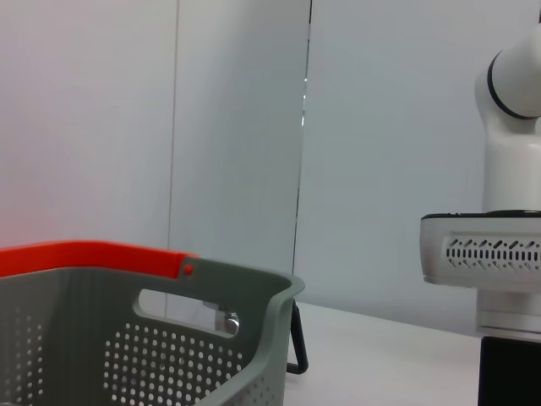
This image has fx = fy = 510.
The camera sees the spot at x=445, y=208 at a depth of 90.7 centimeters.
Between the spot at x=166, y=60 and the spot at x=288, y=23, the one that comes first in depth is the spot at x=166, y=60.
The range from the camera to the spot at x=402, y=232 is 93.6 centimeters.
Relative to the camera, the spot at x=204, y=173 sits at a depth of 72.7 centimeters.
